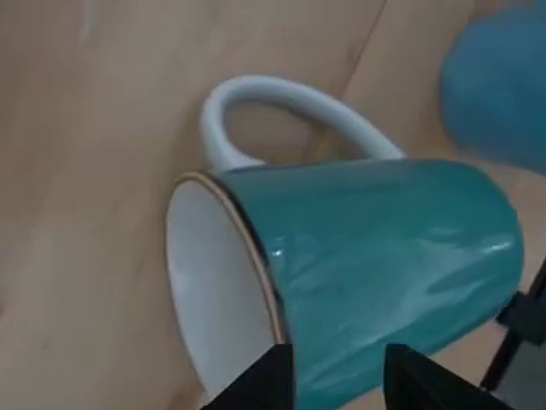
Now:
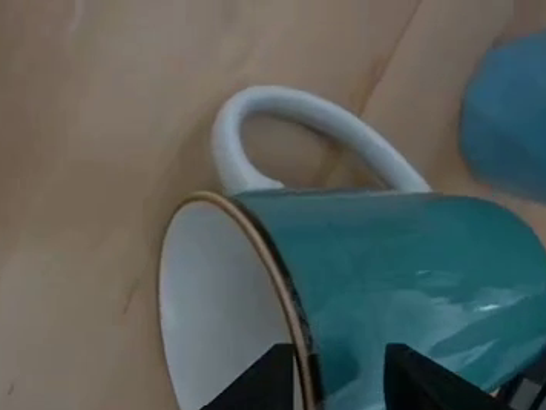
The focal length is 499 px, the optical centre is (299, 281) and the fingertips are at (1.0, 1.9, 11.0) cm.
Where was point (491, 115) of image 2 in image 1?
[464, 90]
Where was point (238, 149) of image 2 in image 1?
[221, 133]
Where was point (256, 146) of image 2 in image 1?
[241, 129]
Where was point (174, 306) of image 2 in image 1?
[180, 269]
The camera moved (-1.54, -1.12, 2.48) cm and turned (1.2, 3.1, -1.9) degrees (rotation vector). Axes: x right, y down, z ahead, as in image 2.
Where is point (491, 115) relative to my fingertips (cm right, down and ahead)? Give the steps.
In image 1: (464, 90)
Lens distortion: small
With the camera's turn undone = (464, 90) rotated by (-1.2, -3.1, 1.9) degrees = (439, 110)
Disparity in x = 439 − 491 = -52 px
Pixels from centre = 439 − 299 = 140 px
Depth = (focal length × move right − pixels from centre × move ahead) ÷ disparity = (499 × (-1.54) − 140 × 2.48) ÷ (-52) = (-768.46 − 347.2) ÷ (-52) = -1115.66 ÷ (-52) = 21.5 cm
Right of the camera = (x − centre x) × depth ÷ focal length = (491 − 299) × 21.5 ÷ 499 = 8.3 cm
Down from the camera = (y − centre y) × depth ÷ focal length = (115 − 281) × 21.5 ÷ 499 = -7.2 cm
Offset = (right, down, depth) − fingertips = (8.3, -7.2, 21.5) − (1.0, 1.9, 11.0) = (7.3, -9.1, 10.5) cm
Would closing now pinch that exact spot? no
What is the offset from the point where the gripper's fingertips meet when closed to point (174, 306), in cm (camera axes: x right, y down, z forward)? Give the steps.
In image 1: (180, 269)
Lens distortion: small
With the camera's turn undone = (180, 269) rotated by (-1.2, -3.1, 1.9) degrees = (151, 275)
Disparity in y = 275 − 306 = -31 px
Pixels from centre = 275 − 281 = -6 px
Depth = (focal length × move down − pixels from centre × move ahead) ÷ disparity = (499 × (-1.12) − (-6) × 2.48) ÷ (-31) = (-558.88 − (-14.88)) ÷ (-31) = -544 ÷ (-31) = 17.5 cm
Right of the camera = (x − centre x) × depth ÷ focal length = (174 − 299) × 17.5 ÷ 499 = -4.4 cm
Down from the camera = (y − centre y) × depth ÷ focal length = (306 − 281) × 17.5 ÷ 499 = 0.9 cm
Offset = (right, down, depth) − fingertips = (-4.4, 0.9, 17.5) − (1.0, 1.9, 11.0) = (-5.4, -1.0, 6.5) cm
Would closing now pinch that exact spot? no
